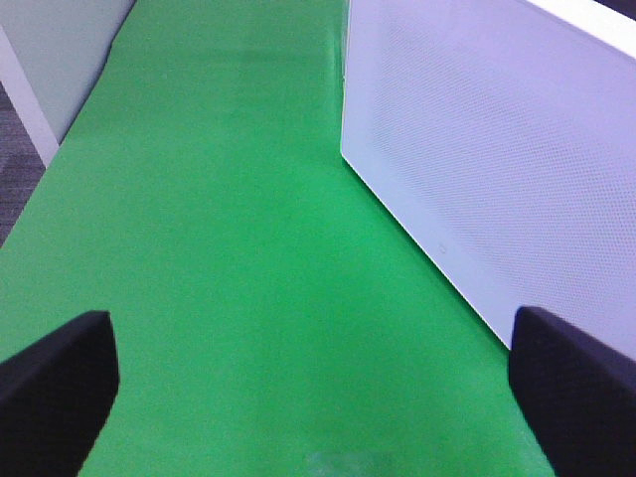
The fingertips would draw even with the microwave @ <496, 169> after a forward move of 207 millimetres.
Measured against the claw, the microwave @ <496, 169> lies right.
